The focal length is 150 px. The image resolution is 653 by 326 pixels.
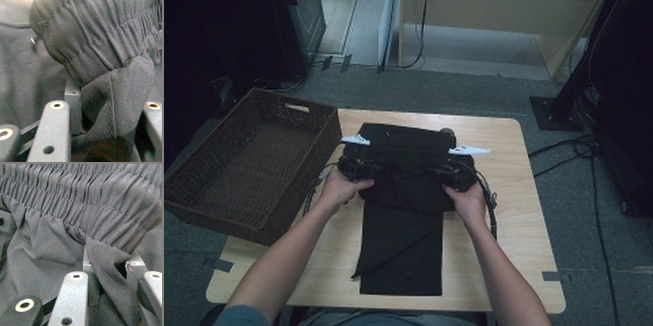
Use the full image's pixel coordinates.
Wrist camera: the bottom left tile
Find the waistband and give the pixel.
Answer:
(88,201)

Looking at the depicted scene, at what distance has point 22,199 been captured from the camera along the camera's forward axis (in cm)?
14.6

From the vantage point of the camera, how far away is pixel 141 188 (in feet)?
0.235

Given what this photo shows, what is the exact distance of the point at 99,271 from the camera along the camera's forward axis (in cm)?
7.7

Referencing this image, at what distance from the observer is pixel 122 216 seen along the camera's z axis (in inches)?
3.07

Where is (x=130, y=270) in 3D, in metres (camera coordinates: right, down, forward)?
(0.026, 0.013, 0.075)

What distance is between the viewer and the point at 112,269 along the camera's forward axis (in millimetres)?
75

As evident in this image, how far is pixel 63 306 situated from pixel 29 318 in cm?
1.1

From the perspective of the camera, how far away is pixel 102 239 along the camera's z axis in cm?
8.2

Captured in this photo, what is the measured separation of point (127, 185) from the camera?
0.073 m

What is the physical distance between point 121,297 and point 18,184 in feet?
0.453

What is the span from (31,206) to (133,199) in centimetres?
10.1

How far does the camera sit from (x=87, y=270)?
7.8 cm

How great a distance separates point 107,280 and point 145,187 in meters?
0.052

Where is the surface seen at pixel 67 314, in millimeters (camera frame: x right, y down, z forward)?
(-4, 23, 49)
